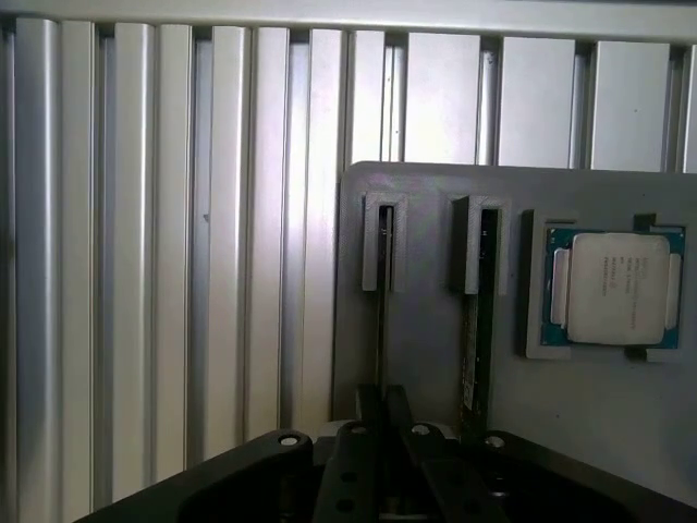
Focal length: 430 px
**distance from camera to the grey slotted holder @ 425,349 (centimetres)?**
17.4

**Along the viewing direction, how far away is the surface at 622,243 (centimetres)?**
15.9

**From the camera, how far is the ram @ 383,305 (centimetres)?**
16.5

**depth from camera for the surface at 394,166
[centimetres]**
17.2

